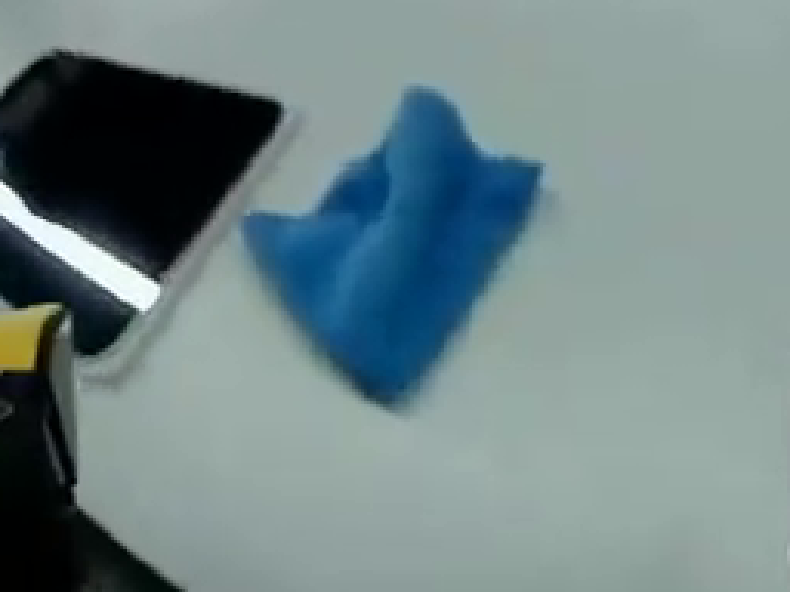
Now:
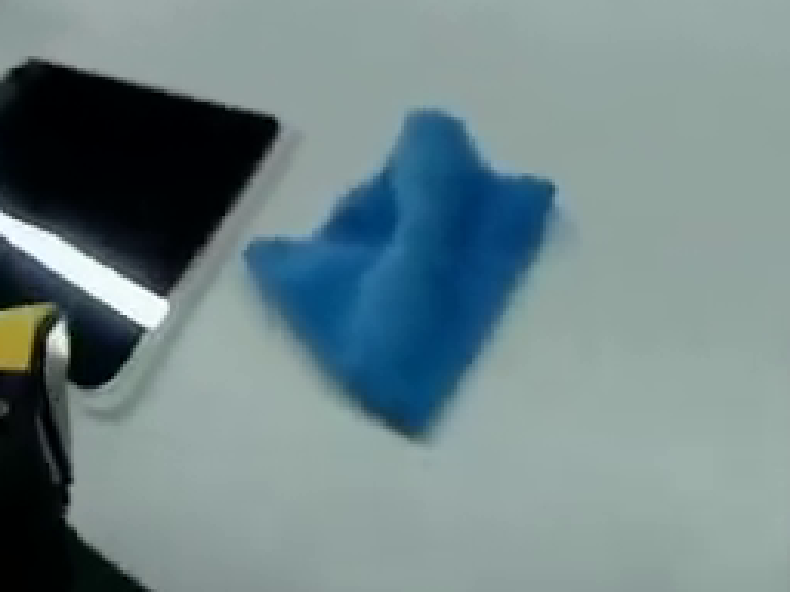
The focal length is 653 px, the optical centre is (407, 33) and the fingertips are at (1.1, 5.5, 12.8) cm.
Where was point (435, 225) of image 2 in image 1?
[424, 200]
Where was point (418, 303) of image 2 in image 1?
[404, 276]
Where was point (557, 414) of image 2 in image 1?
[537, 390]
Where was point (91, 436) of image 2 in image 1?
[92, 408]
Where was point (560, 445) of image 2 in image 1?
[539, 422]
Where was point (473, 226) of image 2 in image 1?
[460, 203]
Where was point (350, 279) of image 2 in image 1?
[340, 251]
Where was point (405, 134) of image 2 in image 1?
[401, 111]
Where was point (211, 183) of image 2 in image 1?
[215, 166]
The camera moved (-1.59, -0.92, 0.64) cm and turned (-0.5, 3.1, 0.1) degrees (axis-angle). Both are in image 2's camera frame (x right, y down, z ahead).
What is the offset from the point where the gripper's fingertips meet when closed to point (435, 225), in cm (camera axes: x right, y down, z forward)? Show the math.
Same point in image 1: (424, 200)
Lens distortion: small
Without the rotation = (424, 200) rotated by (0.5, -3.1, -0.1) degrees = (389, 194)
Parallax in x = 389 − 435 = -46 px
Pixels from centre = 389 − 407 = -18 px
Depth = (focal length × move right − pixels from centre × move ahead) / parallax = (653 × (-1.59) − (-18) × 0.64) / (-46) = (-1038.27 − (-11.52)) / (-46) = -1026.75 / (-46) = 22.3 cm
Right of the camera ≈ 1.0 cm
Down from the camera ≈ 6.8 cm
From the fingertips = (right, down, depth) − fingertips = (1.0, 6.8, 22.3) − (1.1, 5.5, 12.8) = (-0.1, 1.3, 9.5) cm
Between the fingers? no
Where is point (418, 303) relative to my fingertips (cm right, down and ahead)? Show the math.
Same point in image 1: (404, 276)
Lens distortion: large, but it mostly cancels out here
Without the rotation = (404, 276) rotated by (0.5, -3.1, -0.1) degrees = (369, 270)
Parallax in x = 369 − 418 = -49 px
Pixels from centre = 369 − 407 = -38 px
Depth = (focal length × move right − pixels from centre × move ahead) / parallax = (653 × (-1.59) − (-38) × 0.64) / (-49) = (-1038.27 − (-24.32)) / (-49) = -1013.95 / (-49) = 20.7 cm
Right of the camera ≈ 0.4 cm
Down from the camera ≈ 9.2 cm
From the fingertips = (right, down, depth) − fingertips = (0.4, 9.2, 20.7) − (1.1, 5.5, 12.8) = (-0.7, 3.7, 7.9) cm
Between the fingers? no
